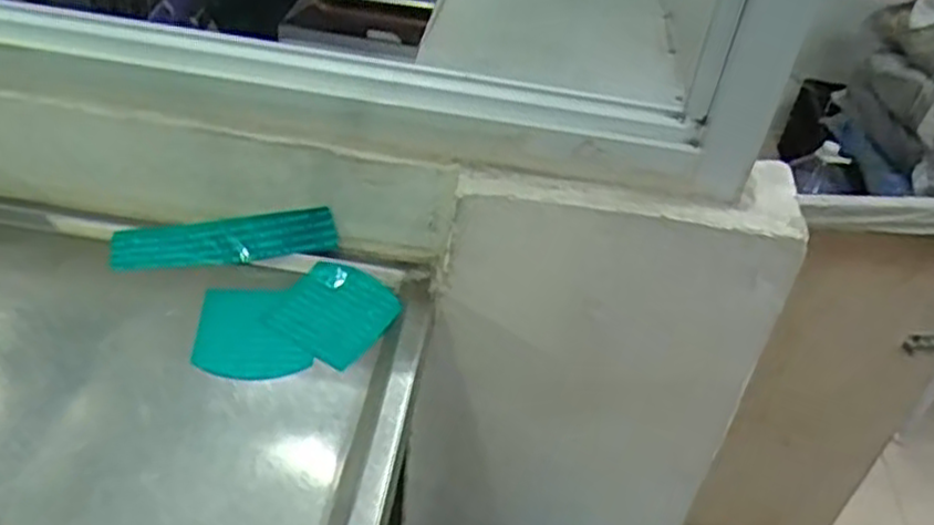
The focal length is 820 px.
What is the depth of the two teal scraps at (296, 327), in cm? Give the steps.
Opposite edges: (195, 334), (402, 308)
True size ≈ 17.8 cm
Apparent size = sqrt((402 - 195)^2 + (334 - 308)^2) = 209 px
Depth = focal length * true size / apparent size = 820 * 17.8 / 209 = 69.8 cm
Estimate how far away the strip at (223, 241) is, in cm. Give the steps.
Opposite edges: (109, 255), (336, 228)
True size ≈ 20.7 cm
Apparent size = sqrt((336 - 109)^2 + (255 - 228)^2) = 229 px
Depth = focal length * true size / apparent size = 820 * 20.7 / 229 = 74.1 cm
